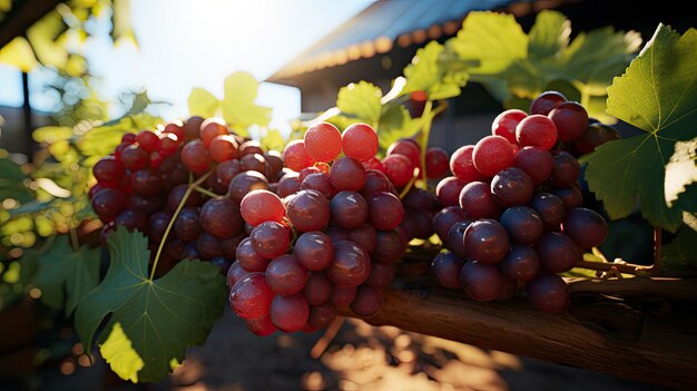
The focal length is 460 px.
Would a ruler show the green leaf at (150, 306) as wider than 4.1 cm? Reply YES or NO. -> YES
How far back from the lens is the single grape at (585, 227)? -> The depth is 22.0 cm.
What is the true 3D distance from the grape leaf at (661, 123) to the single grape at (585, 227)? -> Around 6.0 cm.
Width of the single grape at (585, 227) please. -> 2.2 cm or so.
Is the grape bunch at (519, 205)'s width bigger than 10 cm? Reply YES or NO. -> NO
